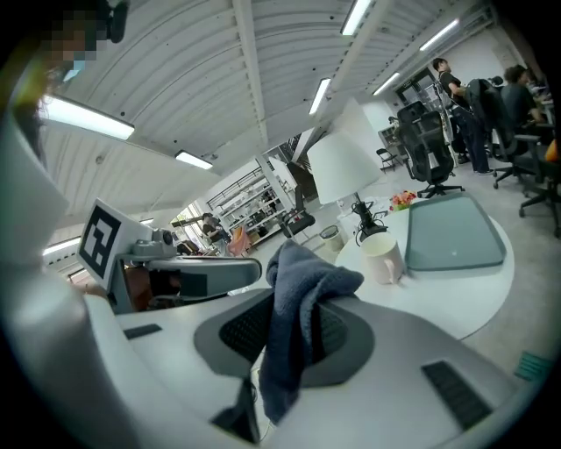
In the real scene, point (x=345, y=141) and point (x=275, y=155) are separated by 5.56 m, point to point.
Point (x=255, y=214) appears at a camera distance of 4.10 m.
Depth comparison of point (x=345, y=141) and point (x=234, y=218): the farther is point (x=234, y=218).
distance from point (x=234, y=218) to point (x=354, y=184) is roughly 4.20 m
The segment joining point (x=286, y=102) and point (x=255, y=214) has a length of 3.16 m.
